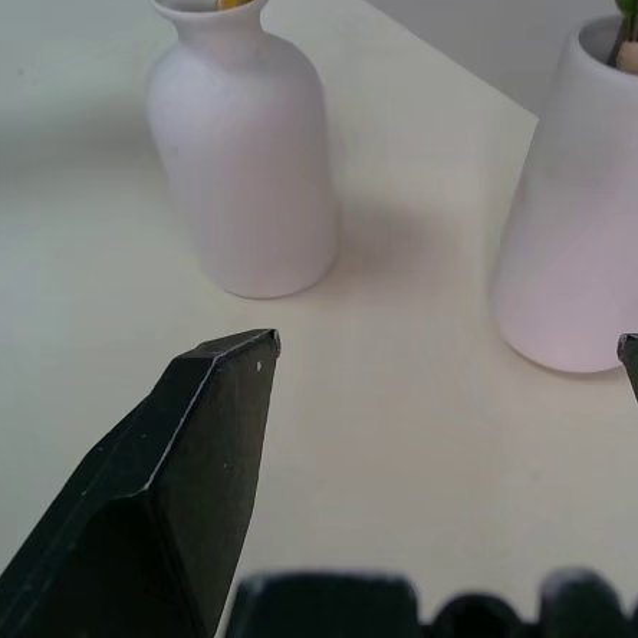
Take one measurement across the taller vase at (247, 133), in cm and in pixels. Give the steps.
Physical size ≈ 7.3 cm
Opposite edges: (157, 144), (326, 124)
Size in pixels = √((326 - 157)² + (144 - 124)²) = 170 px
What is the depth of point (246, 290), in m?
0.29
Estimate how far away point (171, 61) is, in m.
0.23
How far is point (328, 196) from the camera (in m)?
0.28
